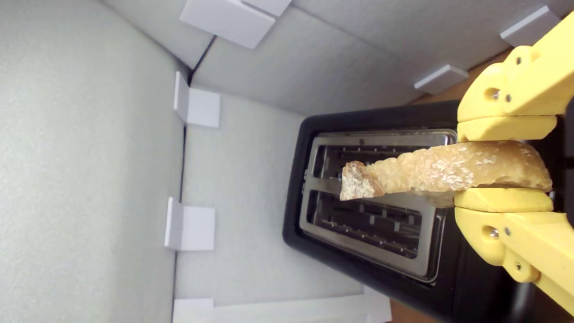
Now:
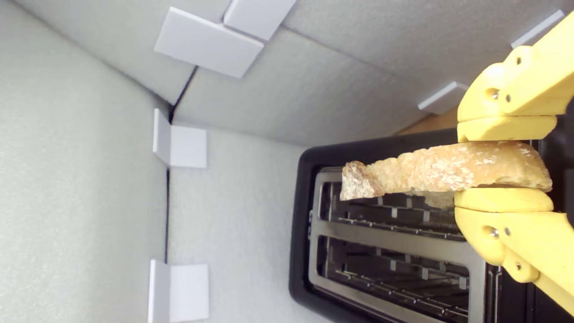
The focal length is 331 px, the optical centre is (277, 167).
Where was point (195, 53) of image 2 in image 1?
[215, 23]
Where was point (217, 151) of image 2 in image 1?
[228, 113]
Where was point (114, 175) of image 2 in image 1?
[142, 125]
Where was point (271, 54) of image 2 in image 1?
[282, 29]
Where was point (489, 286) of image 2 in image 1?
[436, 229]
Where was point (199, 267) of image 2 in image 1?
[208, 210]
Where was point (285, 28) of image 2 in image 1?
[294, 6]
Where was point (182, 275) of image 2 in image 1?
[193, 214]
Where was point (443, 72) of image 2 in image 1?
[436, 55]
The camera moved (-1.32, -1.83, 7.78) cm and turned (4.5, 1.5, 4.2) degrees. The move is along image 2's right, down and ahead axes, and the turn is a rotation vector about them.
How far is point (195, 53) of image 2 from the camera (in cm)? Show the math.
In image 1: (215, 23)
Lens distortion: small
Without the rotation = (215, 23) rotated by (-4.5, -1.5, -4.2) degrees = (199, 57)
Shift in x = 199 − 195 = 4 px, too small to triangulate
Depth ≈ 44.5 cm
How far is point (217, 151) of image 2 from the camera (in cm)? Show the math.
In image 1: (228, 113)
Lens distortion: small
Without the rotation = (228, 113) rotated by (-4.5, -1.5, -4.2) degrees = (217, 143)
Shift in y = 143 − 151 = -8 px, too small to triangulate
Depth ≈ 59.8 cm
